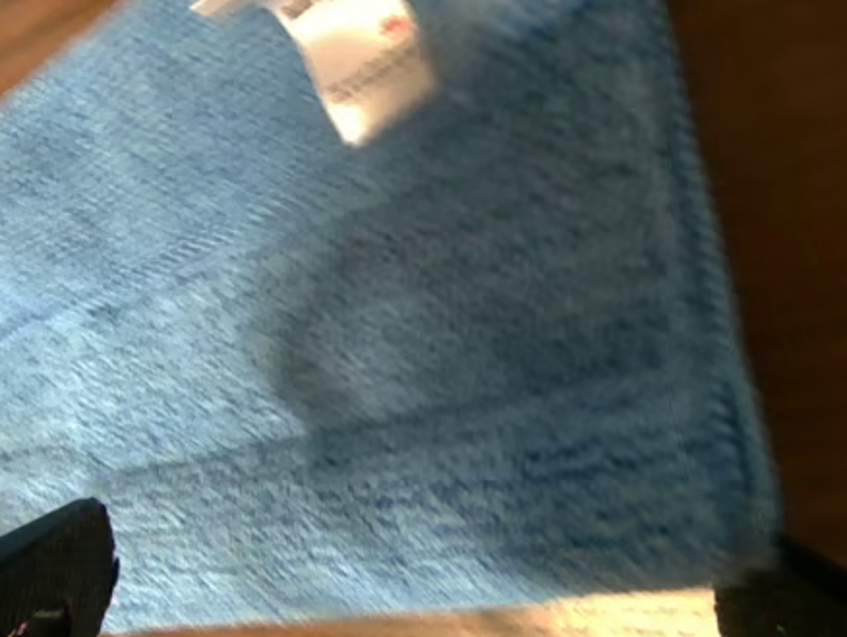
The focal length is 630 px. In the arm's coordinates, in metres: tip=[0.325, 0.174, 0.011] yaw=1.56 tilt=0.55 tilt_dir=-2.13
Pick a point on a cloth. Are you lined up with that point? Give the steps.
Cloth: at (370, 359)
Spot straight below the gripper: (446, 528)
Gap right in the image ≈ -0.016 m
Gap up in the image ≈ 0.027 m
Image right, in the arm's axes = (cos(yaw), sin(yaw)) = (cos(1.56), sin(1.56)) = (0.011, 1.000)
Image up, in the arm's axes = (-sin(yaw), cos(yaw)) = (-1.000, 0.011)
Move = gap right * image right + gap up * image up = -0.016 * (0.011, 1.000) + 0.027 * (-1.000, 0.011) = (-0.027, -0.016) m
Goal = tip + move = (0.325, 0.174) + (-0.027, -0.016) = (0.298, 0.158) m
Distance to move = sqrt((-0.027)^2 + (-0.016)^2) = 0.031 m
Lined up (within 0.02 m)? 0.031 >= 0.02, so no
